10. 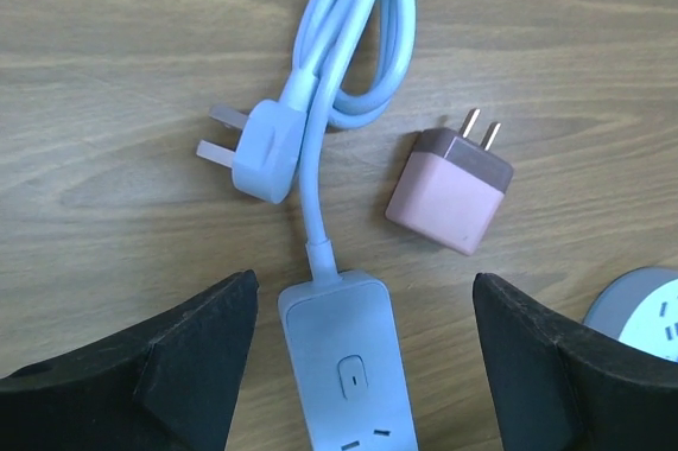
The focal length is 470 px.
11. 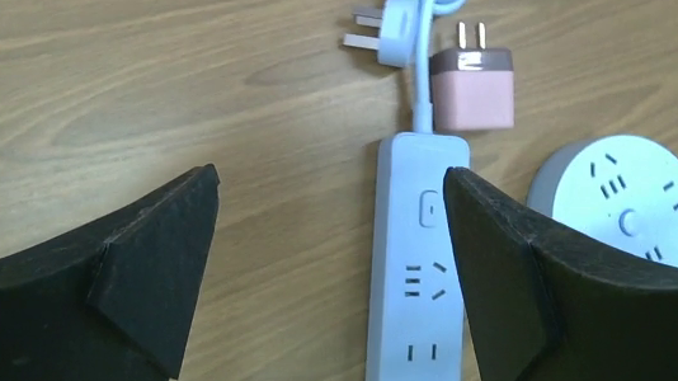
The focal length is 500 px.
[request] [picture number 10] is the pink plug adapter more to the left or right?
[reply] right
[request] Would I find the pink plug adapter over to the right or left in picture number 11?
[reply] right
